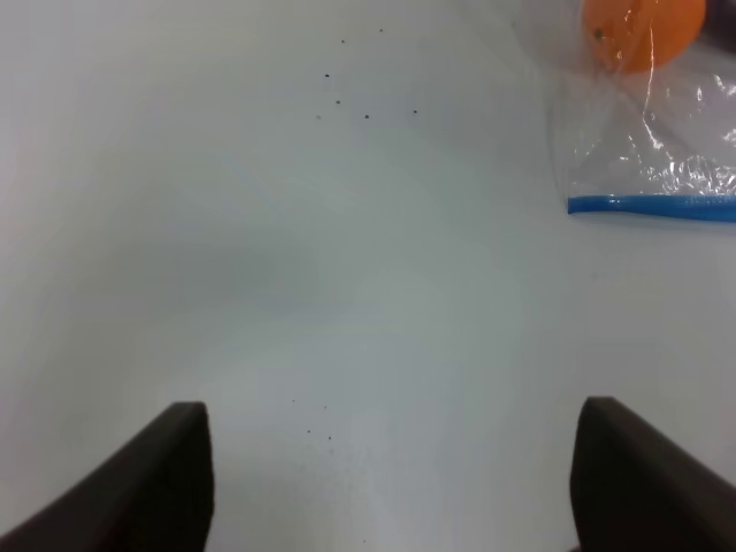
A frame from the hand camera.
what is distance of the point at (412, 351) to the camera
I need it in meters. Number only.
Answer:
0.37
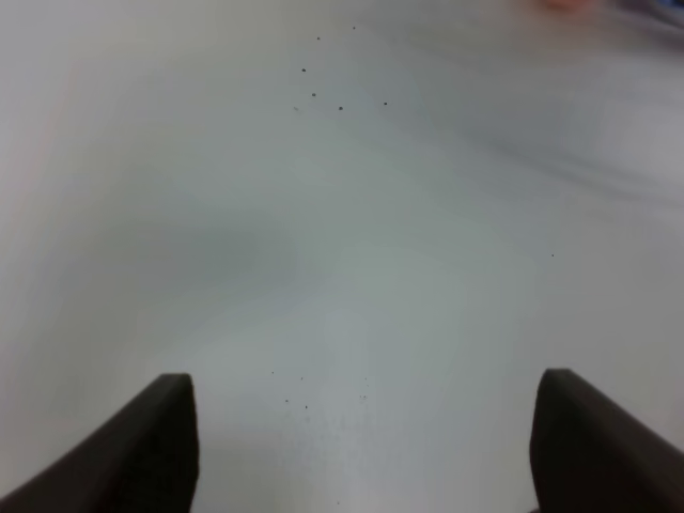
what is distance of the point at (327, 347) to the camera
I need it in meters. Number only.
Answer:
0.36
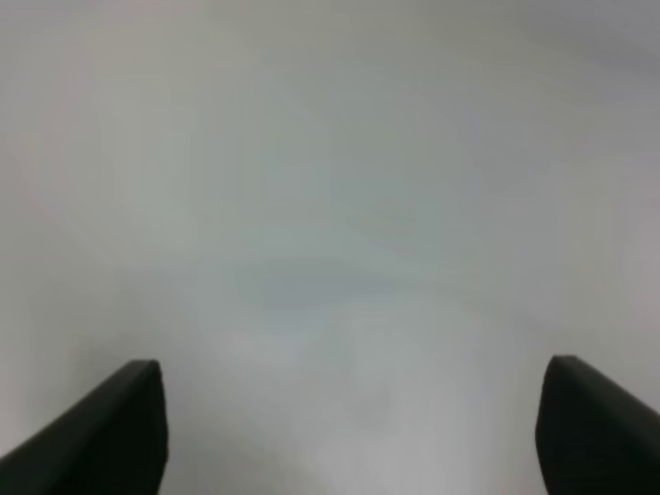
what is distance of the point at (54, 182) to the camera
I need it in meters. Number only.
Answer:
0.22
